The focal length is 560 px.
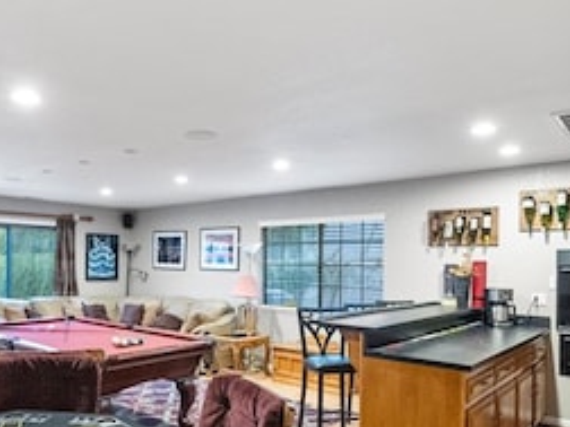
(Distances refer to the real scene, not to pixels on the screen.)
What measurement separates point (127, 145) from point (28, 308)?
3.92 meters

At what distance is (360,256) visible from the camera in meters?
6.87

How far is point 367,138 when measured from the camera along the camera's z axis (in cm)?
435

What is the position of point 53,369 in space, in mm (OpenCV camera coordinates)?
(-1208, 811, 2685)

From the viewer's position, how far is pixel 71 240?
812 centimetres

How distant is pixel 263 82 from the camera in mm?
3003

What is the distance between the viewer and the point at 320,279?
23.6 ft

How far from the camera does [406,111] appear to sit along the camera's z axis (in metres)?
3.65

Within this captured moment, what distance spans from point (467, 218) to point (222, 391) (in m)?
4.39

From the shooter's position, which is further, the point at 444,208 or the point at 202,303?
the point at 202,303

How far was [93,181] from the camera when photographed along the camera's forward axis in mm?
6180

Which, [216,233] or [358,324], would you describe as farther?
[216,233]

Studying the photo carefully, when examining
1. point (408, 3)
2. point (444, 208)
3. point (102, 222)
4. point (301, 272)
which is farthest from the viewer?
point (102, 222)

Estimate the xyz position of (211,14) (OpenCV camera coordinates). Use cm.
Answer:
(-30, -75, 219)

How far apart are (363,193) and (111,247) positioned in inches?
173

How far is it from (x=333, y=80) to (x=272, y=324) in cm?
490

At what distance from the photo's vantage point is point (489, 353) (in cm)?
374

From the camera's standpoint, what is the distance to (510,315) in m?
5.41

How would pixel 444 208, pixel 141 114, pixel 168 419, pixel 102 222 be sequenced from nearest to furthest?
1. pixel 141 114
2. pixel 168 419
3. pixel 444 208
4. pixel 102 222

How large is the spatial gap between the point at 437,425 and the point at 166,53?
8.36 ft

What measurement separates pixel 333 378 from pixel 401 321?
2657 mm

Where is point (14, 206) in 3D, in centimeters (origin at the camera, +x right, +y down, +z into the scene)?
(-389, -9, 753)
